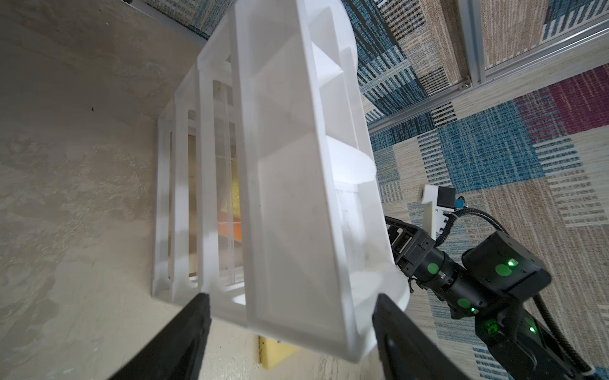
How far is the spot at pixel <295, 17> located from the spot at pixel <121, 205>? I need it in millimetres. Digits only.
272
From the camera's viewpoint, is the spot at pixel <367, 140> closer in than the spot at pixel <508, 277>? True or false?
true
How far away does the spot at pixel <121, 205> sit from the point where this was shot? I need it in millimetres. Digits only.
254
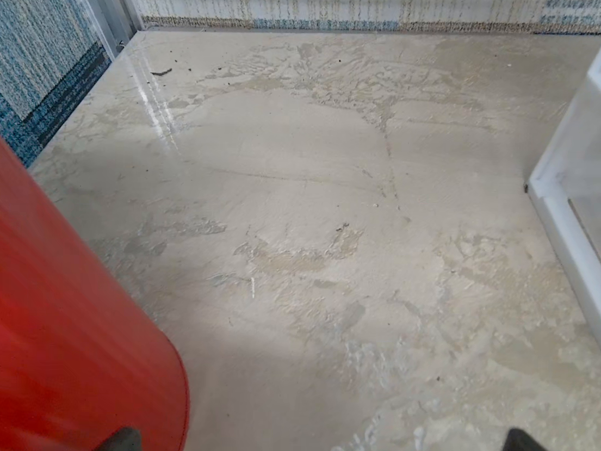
How far is the spot at pixel <460, 445> located from the spot at pixel <475, 99>? I need it in millimetres. Digits only.
237
From the camera's viewpoint, is the spot at pixel <460, 445> closer in than the spot at pixel <475, 99>? True or false?
true
How far away does the spot at pixel <265, 125> sit from the point where this was shot? I need it in millimetres. Digits only.
287
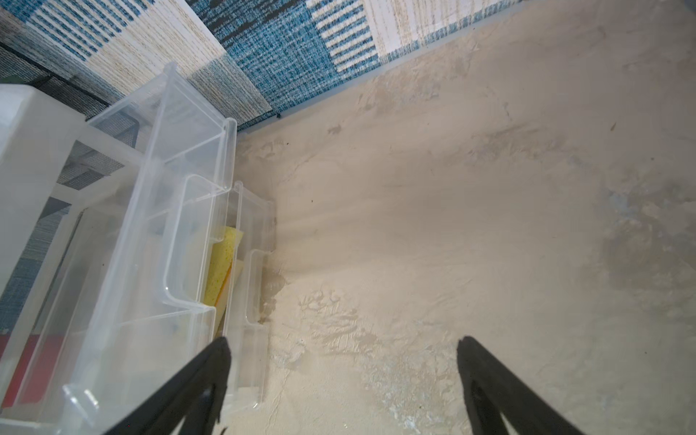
How far is the spot at pixel <441, 184> located from the spot at pixel <275, 269>? I need it in millimetres. Digits only.
225
From the camera's viewpoint, is the spot at pixel <451, 40> closer in than the spot at pixel <302, 312>? True or false?
false
How far away does the spot at pixel <513, 321> sit from the point where this was shot? I need it in millimetres. Digits only.
203
